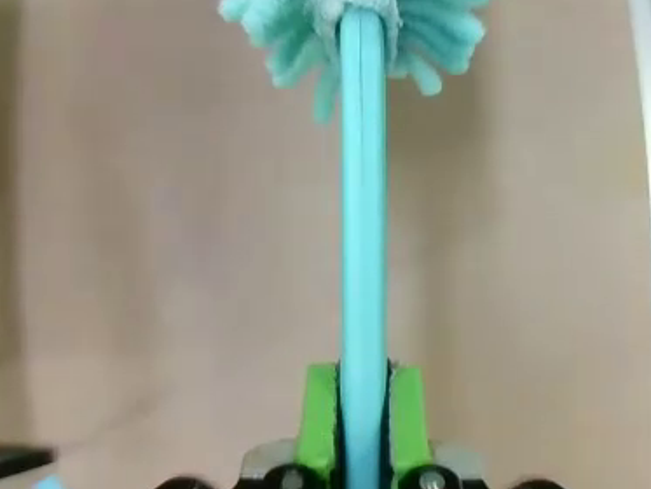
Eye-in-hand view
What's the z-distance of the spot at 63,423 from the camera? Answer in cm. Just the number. 40.6
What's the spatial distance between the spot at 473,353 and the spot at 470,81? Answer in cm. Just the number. 17.0
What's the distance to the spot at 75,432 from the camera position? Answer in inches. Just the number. 15.9
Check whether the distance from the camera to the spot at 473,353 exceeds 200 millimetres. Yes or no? Yes.
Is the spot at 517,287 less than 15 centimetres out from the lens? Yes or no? No.
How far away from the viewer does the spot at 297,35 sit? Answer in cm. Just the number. 14.5
